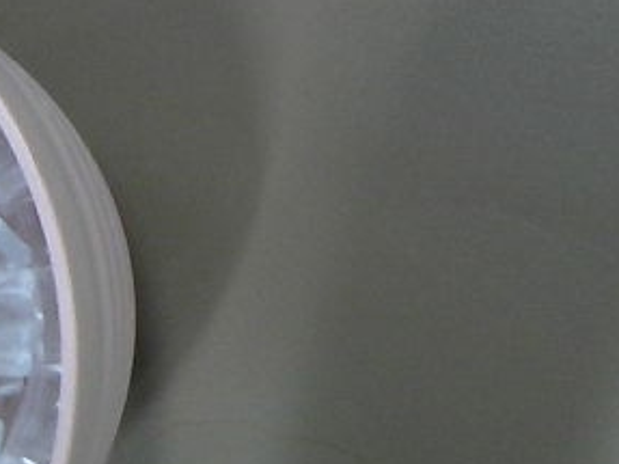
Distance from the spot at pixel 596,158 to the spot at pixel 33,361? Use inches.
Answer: about 6.5 inches
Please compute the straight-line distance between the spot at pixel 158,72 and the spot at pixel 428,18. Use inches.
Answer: about 3.5 inches
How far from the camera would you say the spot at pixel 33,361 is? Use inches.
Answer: about 11.1 inches
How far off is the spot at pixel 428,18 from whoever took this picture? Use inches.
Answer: about 11.7 inches
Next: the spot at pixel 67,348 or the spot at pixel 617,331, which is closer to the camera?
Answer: the spot at pixel 67,348
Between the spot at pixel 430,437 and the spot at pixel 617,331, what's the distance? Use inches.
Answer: about 2.6 inches
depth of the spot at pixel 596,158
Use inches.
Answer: about 11.2 inches
